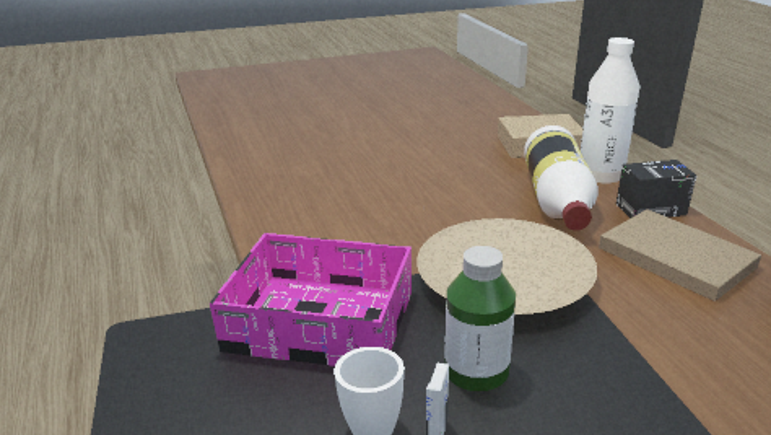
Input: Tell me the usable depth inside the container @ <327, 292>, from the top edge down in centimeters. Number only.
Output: 4.9
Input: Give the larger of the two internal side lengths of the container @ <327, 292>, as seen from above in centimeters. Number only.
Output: 14.0
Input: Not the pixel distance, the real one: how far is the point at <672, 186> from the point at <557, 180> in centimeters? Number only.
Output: 14.2
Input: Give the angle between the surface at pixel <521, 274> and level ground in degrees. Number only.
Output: 0
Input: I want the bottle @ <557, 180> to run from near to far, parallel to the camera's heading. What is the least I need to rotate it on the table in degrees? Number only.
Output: 4
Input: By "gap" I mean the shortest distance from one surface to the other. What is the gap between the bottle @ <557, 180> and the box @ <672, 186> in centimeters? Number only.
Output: 3.7
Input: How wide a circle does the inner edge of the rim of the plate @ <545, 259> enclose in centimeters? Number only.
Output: 17.9
